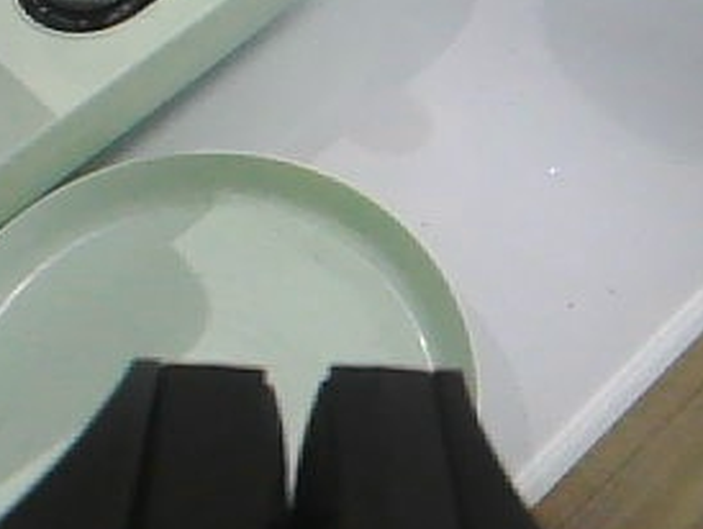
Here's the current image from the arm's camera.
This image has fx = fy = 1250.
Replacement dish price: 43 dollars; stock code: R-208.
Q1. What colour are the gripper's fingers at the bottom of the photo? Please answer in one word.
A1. Black

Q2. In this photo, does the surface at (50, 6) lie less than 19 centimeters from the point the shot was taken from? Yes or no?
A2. no

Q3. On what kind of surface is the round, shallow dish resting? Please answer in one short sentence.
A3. It is resting on a flat, white surface.

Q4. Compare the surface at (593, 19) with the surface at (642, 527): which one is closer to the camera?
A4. surface at (593, 19)

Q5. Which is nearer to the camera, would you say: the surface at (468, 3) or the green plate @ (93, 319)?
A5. green plate @ (93, 319)

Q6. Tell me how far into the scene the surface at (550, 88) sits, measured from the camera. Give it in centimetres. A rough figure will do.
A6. 49

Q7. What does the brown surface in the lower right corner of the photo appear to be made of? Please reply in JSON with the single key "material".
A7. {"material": "wood"}

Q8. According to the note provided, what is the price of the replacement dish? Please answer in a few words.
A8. 43 dollars

